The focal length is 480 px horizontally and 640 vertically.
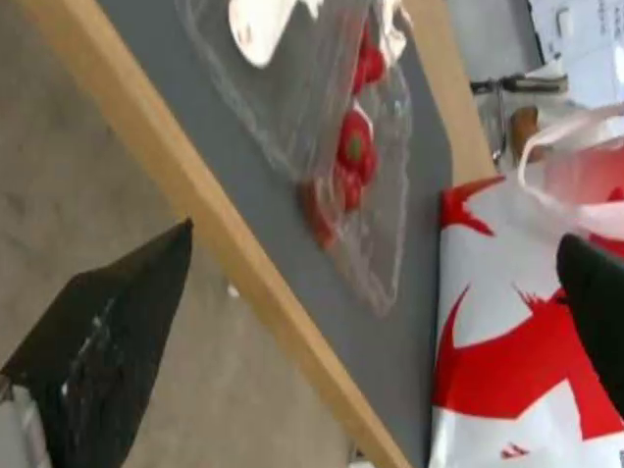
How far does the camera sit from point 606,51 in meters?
3.09

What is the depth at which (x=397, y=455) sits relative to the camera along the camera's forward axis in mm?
375

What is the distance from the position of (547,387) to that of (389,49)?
0.864 feet

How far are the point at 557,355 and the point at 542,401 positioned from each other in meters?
0.03

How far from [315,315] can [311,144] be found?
3.23 inches

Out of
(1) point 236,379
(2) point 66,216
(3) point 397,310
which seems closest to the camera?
(3) point 397,310

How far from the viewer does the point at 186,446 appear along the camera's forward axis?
3.686 feet

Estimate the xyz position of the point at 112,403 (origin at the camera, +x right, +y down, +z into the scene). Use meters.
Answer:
(-0.036, 0.023, 0.089)

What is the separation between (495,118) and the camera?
2.25 m

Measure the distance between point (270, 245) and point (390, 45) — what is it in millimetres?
276

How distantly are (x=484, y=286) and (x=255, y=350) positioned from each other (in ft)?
3.42

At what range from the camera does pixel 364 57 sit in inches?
15.63

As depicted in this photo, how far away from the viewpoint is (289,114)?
31.4cm

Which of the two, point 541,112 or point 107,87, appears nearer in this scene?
point 107,87

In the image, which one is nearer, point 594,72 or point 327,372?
point 327,372

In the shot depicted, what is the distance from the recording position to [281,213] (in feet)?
0.96

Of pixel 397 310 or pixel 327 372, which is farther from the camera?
pixel 397 310

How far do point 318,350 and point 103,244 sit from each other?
86.7 cm

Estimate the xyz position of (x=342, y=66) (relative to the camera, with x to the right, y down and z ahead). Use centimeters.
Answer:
(2.3, -9.1, 34.9)

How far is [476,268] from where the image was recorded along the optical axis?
1.511 ft

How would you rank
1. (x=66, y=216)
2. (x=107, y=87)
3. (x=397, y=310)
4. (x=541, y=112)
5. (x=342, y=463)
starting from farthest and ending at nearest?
(x=541, y=112) → (x=342, y=463) → (x=66, y=216) → (x=397, y=310) → (x=107, y=87)

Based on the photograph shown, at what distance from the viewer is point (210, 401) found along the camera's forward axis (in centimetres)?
121.0

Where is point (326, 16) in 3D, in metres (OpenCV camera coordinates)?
(0.011, -0.126, 0.374)
